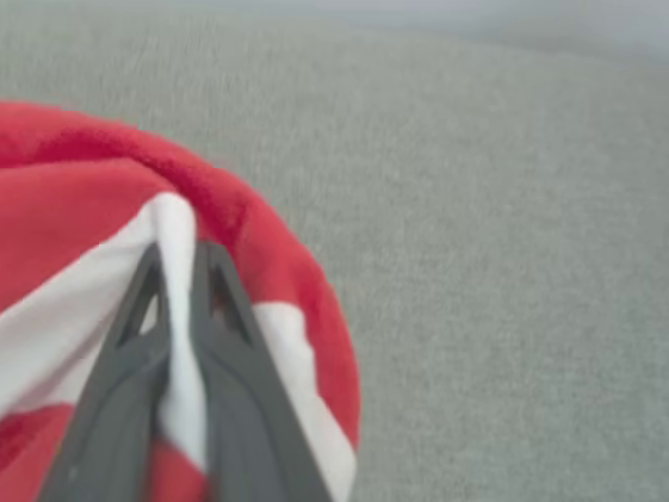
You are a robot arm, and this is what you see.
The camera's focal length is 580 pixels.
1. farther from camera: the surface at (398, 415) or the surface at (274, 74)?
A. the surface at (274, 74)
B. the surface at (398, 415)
A
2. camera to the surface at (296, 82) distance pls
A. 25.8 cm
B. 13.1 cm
A
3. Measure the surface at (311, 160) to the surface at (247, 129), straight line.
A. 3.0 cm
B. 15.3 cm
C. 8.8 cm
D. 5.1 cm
A
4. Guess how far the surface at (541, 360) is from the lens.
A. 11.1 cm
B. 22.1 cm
B
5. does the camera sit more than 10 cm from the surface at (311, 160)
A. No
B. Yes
B
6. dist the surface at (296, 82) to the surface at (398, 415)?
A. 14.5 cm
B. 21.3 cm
A
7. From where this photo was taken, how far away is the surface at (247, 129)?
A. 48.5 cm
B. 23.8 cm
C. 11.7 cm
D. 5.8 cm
B
